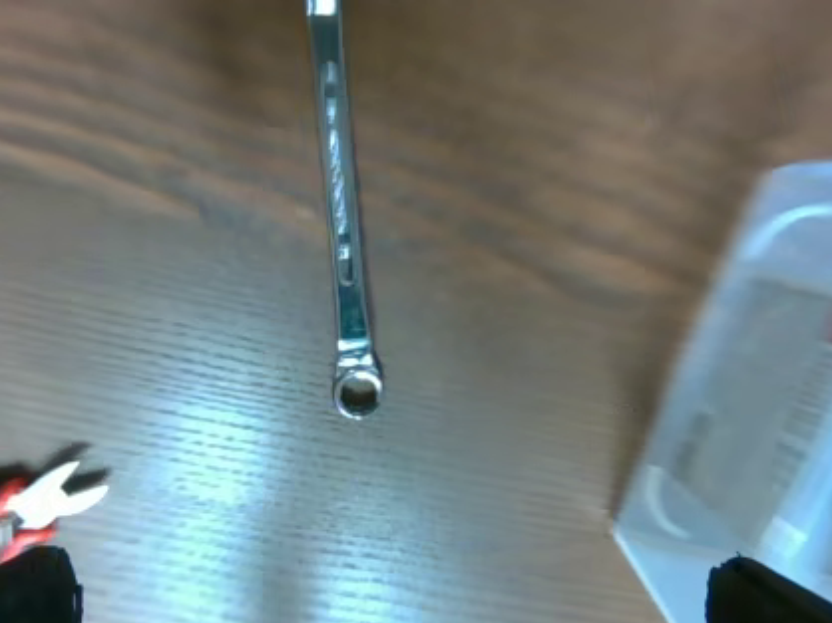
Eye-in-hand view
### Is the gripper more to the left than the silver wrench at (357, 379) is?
nope

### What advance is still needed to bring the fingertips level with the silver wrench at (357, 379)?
approx. 143 mm

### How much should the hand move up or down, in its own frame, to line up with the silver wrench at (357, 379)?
down by 41 mm

